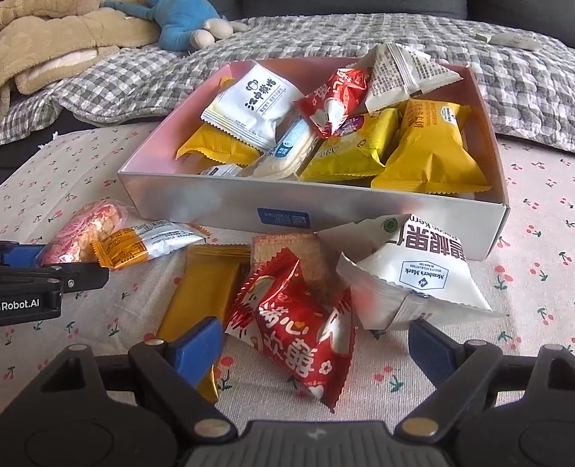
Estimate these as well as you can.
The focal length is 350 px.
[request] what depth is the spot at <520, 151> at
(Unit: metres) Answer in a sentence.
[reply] The spot at <520, 151> appears at a camera distance of 0.286 metres.
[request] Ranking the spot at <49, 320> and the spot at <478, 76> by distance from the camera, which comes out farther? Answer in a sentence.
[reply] Measured from the camera, the farther of the spot at <49, 320> and the spot at <478, 76> is the spot at <478, 76>.
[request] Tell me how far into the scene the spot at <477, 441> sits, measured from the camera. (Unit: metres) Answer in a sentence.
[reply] The distance between the lens and the spot at <477, 441> is 0.046 metres.
